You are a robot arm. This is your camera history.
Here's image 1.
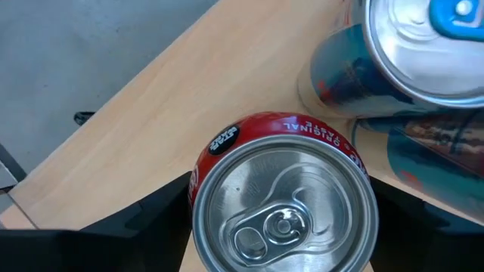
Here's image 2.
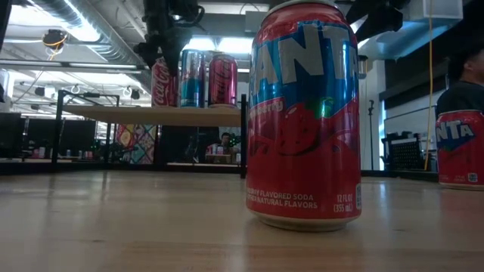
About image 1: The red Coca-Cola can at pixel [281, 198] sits 73 millimetres from the camera.
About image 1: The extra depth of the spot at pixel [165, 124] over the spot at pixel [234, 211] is 132 millimetres.
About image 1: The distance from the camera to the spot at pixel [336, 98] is 118 millimetres.
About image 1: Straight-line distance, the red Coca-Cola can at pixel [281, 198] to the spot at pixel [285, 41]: 155 millimetres.
